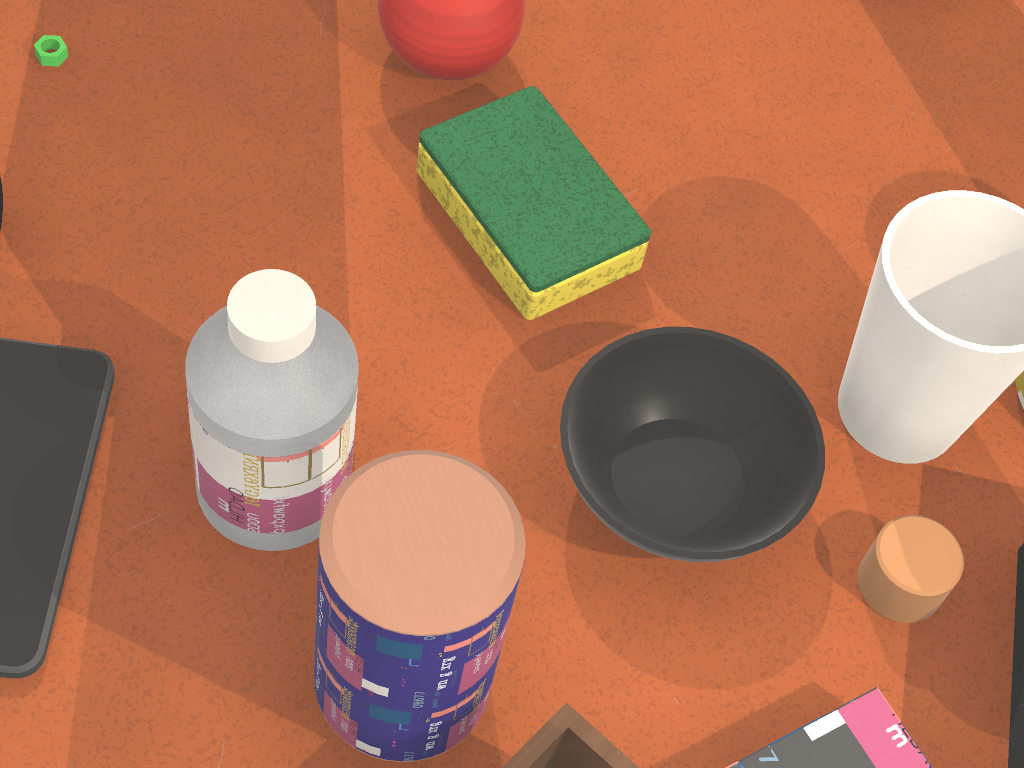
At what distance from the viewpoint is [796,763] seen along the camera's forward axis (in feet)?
2.032

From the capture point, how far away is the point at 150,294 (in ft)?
2.388

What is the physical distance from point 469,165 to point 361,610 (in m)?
0.274

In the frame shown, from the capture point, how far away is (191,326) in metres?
0.722

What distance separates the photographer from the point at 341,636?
55.8 cm

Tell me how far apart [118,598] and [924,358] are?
1.046 feet

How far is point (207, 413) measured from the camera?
0.600 meters

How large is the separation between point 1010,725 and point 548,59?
1.224ft

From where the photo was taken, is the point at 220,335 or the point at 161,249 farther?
the point at 161,249

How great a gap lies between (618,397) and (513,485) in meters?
0.057

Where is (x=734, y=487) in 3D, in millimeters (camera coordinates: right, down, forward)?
(91, 42, 705)

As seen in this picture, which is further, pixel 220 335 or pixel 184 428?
pixel 184 428

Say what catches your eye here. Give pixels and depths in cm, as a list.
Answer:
- can (413, 601): 53.2 cm
- cup (958, 291): 71.0 cm

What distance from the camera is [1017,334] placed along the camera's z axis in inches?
27.18

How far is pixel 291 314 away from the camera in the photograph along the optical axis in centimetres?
58.1

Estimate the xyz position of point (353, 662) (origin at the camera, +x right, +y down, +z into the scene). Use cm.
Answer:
(-5.2, 9.2, 56.6)

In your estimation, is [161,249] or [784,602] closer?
[784,602]

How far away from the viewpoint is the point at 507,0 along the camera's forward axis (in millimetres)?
772
